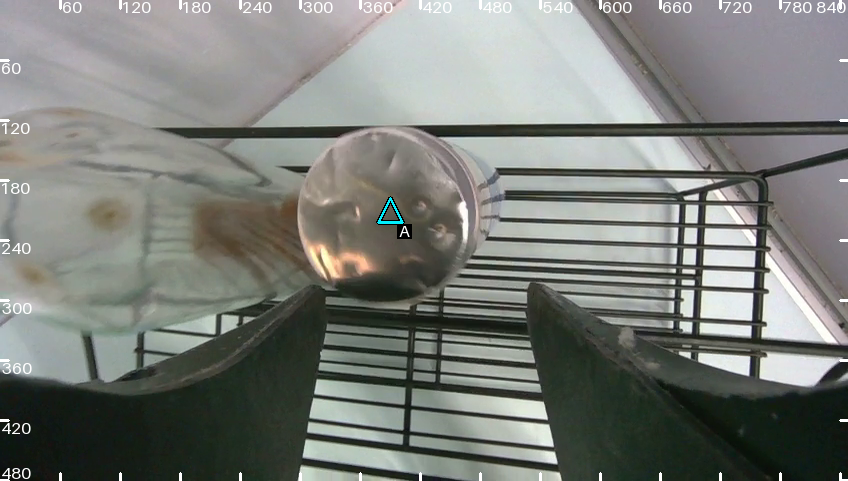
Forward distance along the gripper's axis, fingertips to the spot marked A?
0.8 cm

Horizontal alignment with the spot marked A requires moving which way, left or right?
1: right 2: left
2

